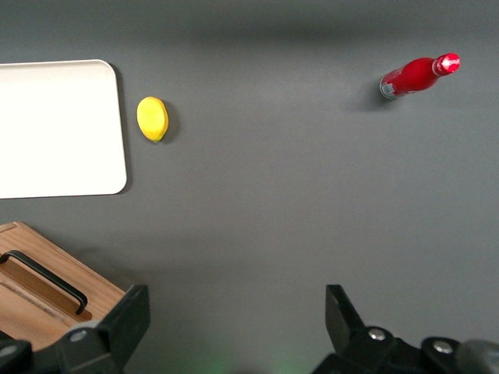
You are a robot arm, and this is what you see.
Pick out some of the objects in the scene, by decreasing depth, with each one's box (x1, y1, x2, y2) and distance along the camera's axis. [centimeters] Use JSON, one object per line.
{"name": "white tray", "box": [0, 60, 126, 199], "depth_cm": 61.6}
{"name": "yellow lemon", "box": [136, 97, 168, 143], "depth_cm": 57.5}
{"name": "wooden box", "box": [0, 222, 125, 351], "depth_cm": 49.1}
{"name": "red bottle", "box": [380, 53, 460, 100], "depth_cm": 46.2}

